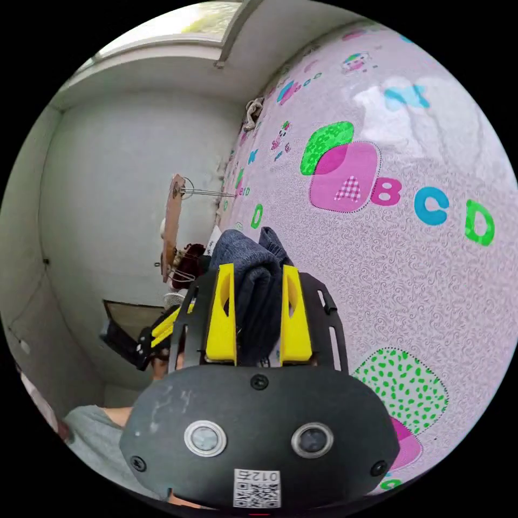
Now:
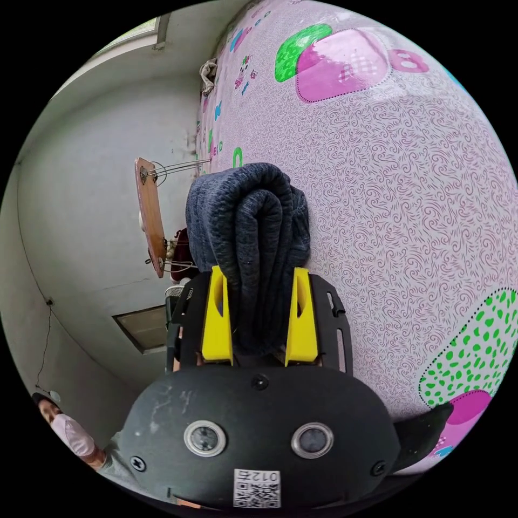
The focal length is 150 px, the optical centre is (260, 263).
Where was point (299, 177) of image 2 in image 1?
[293, 253]
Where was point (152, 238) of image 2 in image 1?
[167, 245]
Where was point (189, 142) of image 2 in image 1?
[220, 168]
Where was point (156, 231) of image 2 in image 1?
[170, 239]
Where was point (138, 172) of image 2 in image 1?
[172, 187]
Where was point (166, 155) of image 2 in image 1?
[196, 172]
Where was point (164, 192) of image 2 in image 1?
[187, 207]
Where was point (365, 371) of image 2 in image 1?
hidden
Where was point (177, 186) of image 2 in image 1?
[198, 204]
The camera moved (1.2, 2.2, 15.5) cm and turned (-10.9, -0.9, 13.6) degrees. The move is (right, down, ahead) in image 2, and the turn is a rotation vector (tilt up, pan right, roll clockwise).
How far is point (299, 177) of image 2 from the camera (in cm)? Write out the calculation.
Match in image 1: (293, 253)
Lens distortion: too large to triangulate
Depth by eye ≈ 22.1 cm
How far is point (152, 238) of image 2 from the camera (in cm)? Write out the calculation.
Match in image 1: (167, 245)
Lens distortion: too large to triangulate
Depth by eye ≈ 95.3 cm
